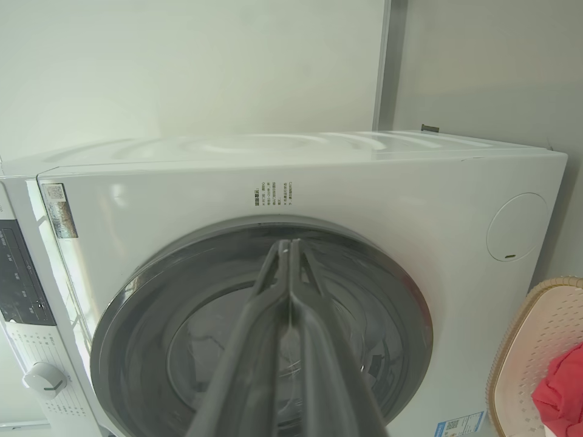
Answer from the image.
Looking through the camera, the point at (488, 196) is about 40 centimeters away.
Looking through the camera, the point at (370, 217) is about 39 centimeters away.
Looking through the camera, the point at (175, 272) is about 36 centimeters away.
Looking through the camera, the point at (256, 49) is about 85 centimeters away.
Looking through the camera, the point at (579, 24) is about 40 centimeters away.
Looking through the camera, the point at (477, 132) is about 62 centimeters away.
